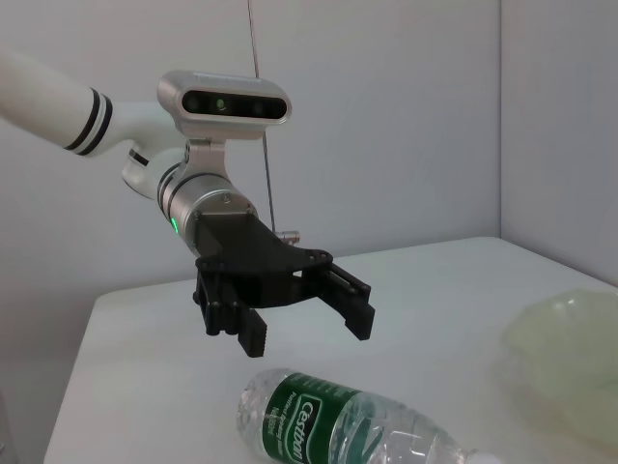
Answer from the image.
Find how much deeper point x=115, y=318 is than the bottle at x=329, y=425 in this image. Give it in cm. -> 34.7 cm
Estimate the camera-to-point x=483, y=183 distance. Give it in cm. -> 92.0 cm
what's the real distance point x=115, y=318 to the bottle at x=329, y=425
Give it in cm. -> 42.7 cm
